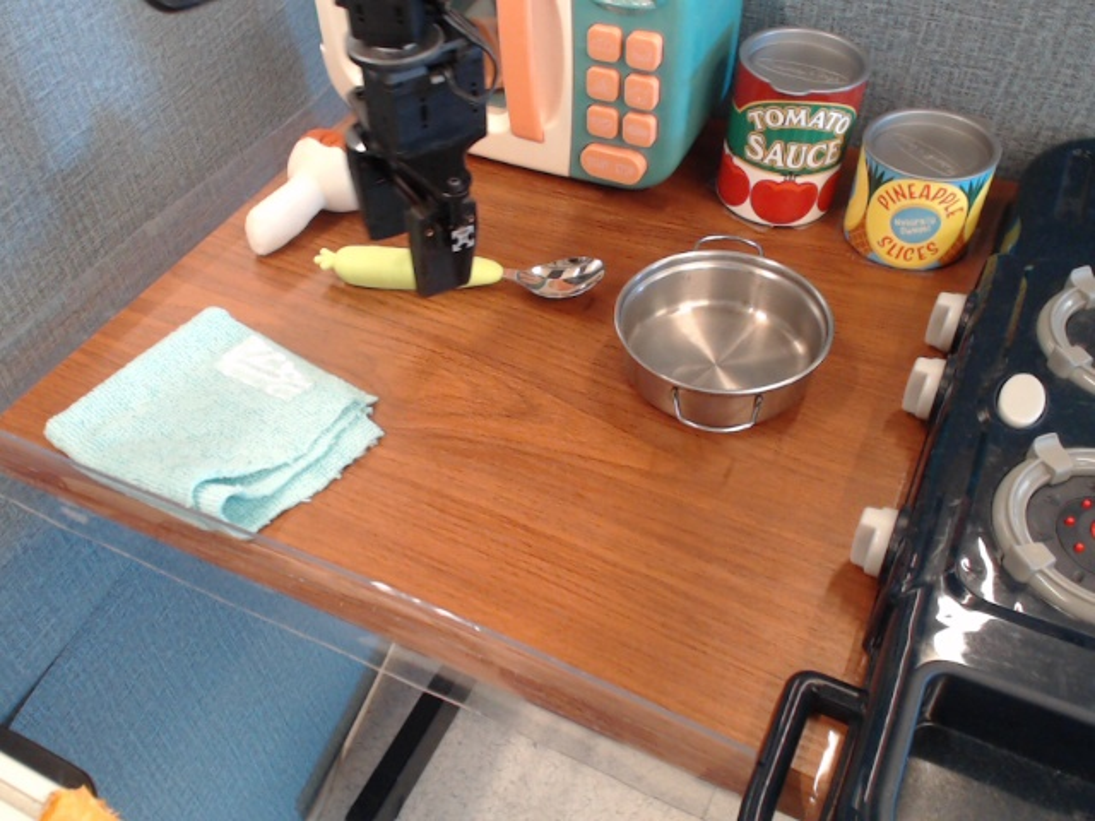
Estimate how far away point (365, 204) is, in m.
0.499
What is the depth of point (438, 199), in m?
0.439
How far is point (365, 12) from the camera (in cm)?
40.8
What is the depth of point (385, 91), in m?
0.423
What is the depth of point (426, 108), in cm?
43.7
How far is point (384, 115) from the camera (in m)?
0.435
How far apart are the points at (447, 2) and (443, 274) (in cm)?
11.6
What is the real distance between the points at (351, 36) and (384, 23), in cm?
1.7
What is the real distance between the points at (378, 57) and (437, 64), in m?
0.027
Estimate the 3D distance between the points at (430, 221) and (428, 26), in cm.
7.8
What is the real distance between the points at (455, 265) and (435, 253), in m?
0.024
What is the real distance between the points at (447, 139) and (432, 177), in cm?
3.0
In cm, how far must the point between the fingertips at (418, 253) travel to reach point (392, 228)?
2.7
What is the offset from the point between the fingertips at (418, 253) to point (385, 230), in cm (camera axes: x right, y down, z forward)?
-1.8, -1.4, 1.5
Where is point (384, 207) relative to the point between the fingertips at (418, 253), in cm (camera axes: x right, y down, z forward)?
-1.7, -2.3, 0.6
